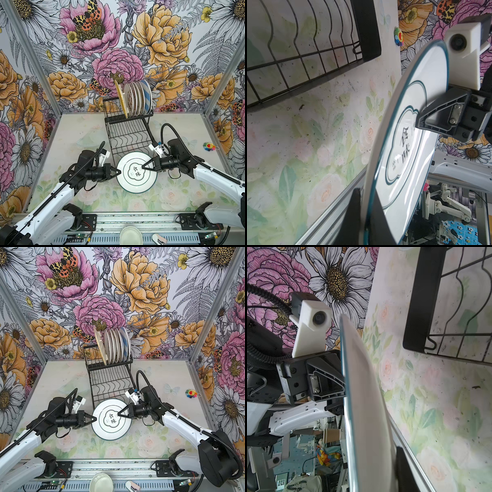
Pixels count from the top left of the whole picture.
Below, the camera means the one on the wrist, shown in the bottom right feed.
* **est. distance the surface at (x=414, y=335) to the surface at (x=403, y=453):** 18.5 centimeters.
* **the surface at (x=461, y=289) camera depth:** 21.0 centimeters.
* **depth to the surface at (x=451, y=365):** 21.6 centimeters.
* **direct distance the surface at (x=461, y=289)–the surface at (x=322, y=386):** 26.6 centimeters.
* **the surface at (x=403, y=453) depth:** 8.2 centimeters.
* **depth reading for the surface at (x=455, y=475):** 19.3 centimeters.
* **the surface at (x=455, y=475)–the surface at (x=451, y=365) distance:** 16.5 centimeters.
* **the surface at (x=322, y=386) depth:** 22.4 centimeters.
